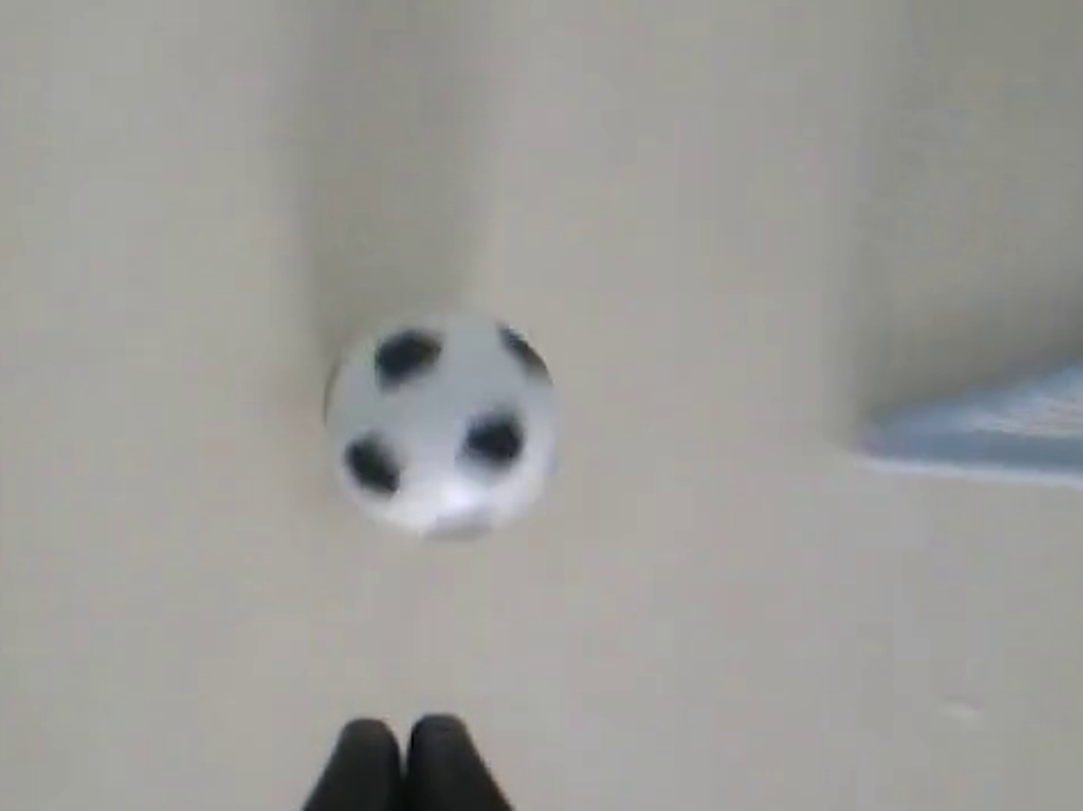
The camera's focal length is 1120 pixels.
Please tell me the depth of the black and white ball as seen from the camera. The black and white ball sits about 18.0 centimeters away.
